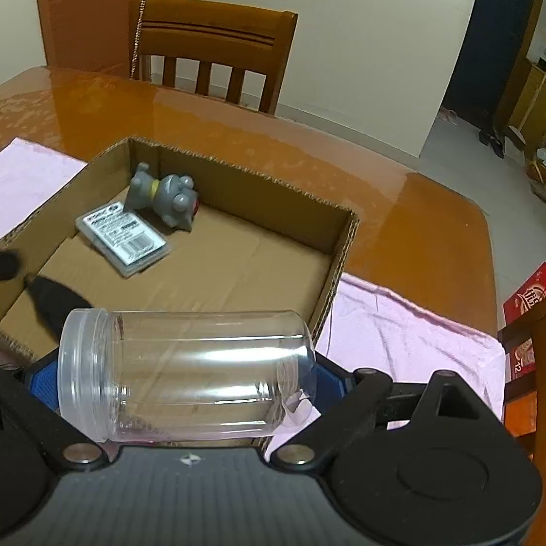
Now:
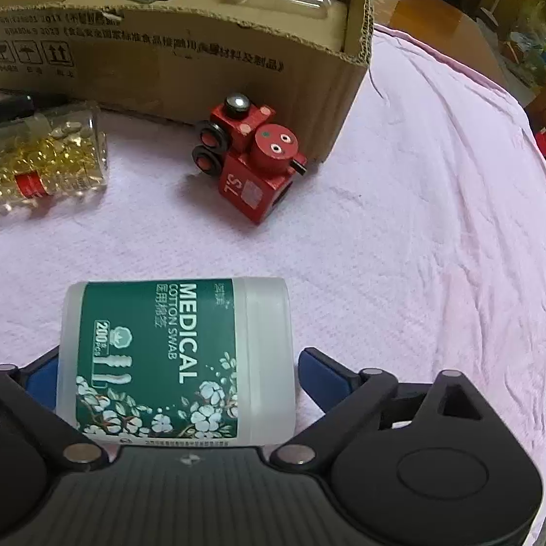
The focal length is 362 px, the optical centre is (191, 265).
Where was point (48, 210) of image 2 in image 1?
hidden
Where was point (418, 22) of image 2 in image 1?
[413, 250]
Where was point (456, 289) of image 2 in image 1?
out of view
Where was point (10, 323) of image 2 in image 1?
hidden
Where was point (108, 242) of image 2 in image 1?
hidden
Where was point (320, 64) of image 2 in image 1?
hidden
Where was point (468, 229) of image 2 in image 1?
hidden
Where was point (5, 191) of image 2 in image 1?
out of view
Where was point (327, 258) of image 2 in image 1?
out of view
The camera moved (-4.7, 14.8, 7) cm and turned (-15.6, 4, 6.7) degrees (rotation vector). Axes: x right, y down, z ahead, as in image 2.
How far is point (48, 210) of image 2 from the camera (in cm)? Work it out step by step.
In image 1: hidden, so can't triangulate
Depth: about 18.6 cm
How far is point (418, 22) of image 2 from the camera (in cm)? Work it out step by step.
In image 1: (413, 250)
Lens distortion: too large to triangulate
Depth: about 30.1 cm
